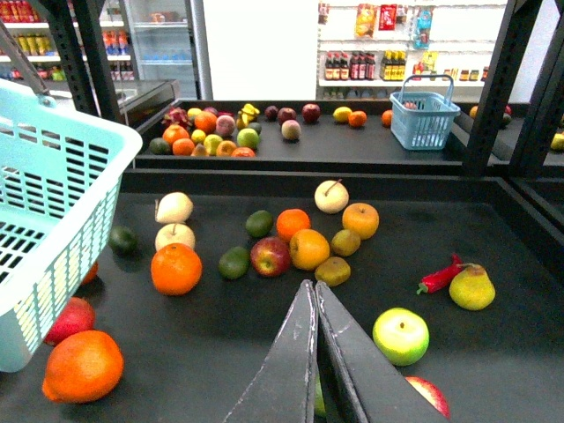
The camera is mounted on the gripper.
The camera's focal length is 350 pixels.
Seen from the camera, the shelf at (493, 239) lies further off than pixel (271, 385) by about 77.9 cm.
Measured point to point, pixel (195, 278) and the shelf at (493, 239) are 70.2 cm apart.
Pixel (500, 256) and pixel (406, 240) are 20.5 cm apart.
